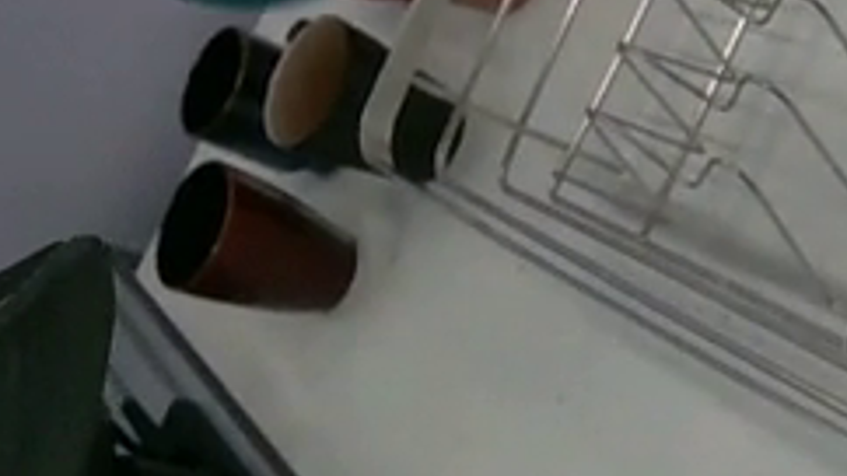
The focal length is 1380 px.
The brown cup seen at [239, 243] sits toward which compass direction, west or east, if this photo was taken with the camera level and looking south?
East
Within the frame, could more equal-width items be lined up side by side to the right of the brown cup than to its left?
Yes
